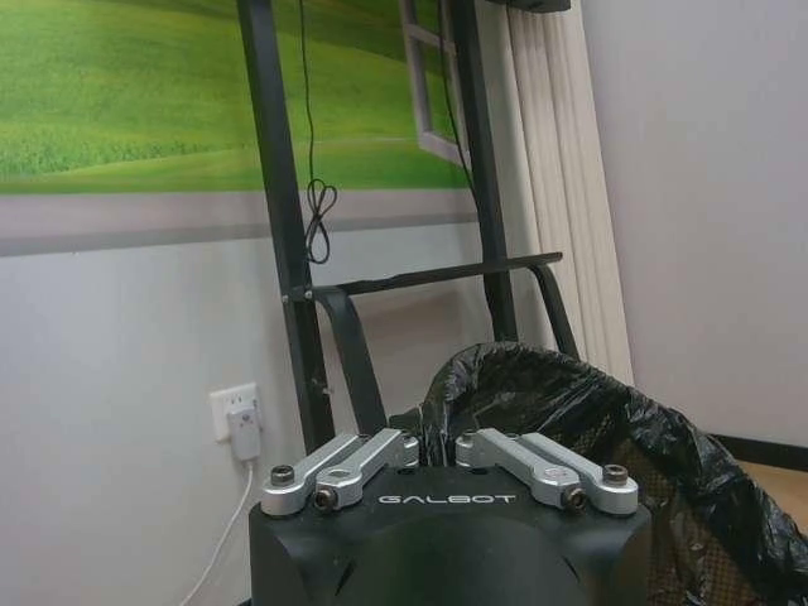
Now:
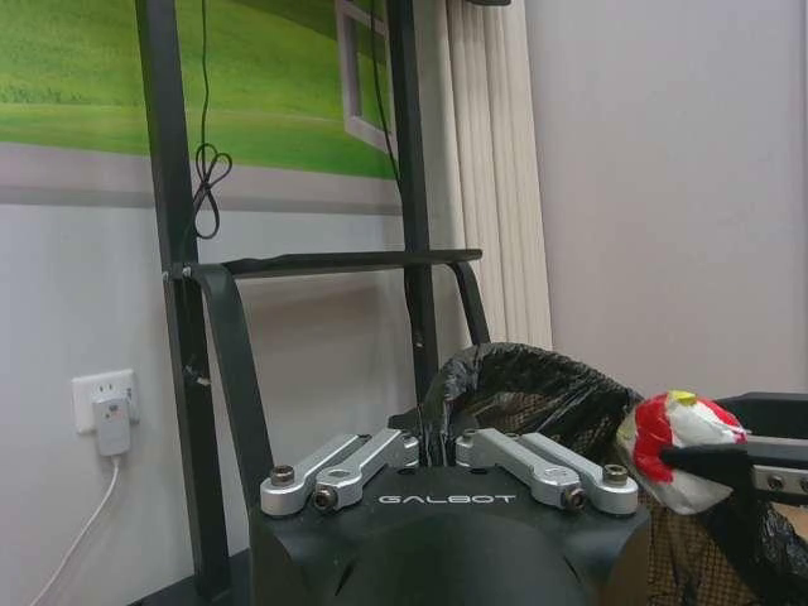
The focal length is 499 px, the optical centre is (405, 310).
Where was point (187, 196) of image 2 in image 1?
[300, 226]
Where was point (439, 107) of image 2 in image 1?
[507, 116]
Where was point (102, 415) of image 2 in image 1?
[237, 425]
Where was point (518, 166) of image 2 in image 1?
[585, 164]
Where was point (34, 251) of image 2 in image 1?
[173, 285]
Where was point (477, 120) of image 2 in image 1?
[544, 124]
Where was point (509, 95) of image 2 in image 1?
[572, 95]
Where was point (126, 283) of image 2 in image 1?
[246, 306]
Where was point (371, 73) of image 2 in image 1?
[439, 90]
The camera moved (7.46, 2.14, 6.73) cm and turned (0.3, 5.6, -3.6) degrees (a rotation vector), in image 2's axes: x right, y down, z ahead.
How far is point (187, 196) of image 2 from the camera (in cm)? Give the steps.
In image 1: (300, 226)
Lens distortion: small
Without the rotation = (300, 226) rotated by (-0.3, -5.6, 3.6) degrees = (254, 218)
Shift in x = 254 − 187 = 67 px
Pixels from centre = 254 − 405 = -151 px
Depth = (focal length × move right − pixels from centre × move ahead) / shift = (499 × 7.46 − (-151) × 6.73) / 67 = (3722.54 − (-1016.23)) / 67 = 4738.77 / 67 = 70.7 cm
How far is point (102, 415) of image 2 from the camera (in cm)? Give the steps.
In image 1: (237, 425)
Lens distortion: small
Without the rotation = (237, 425) rotated by (-0.3, -5.6, 3.6) degrees = (173, 420)
Shift in x = 173 − 102 = 71 px
Pixels from centre = 173 − 405 = -232 px
Depth = (focal length × move right − pixels from centre × move ahead) / shift = (499 × 7.46 − (-232) × 6.73) / 71 = (3722.54 − (-1561.36)) / 71 = 5283.9 / 71 = 74.4 cm
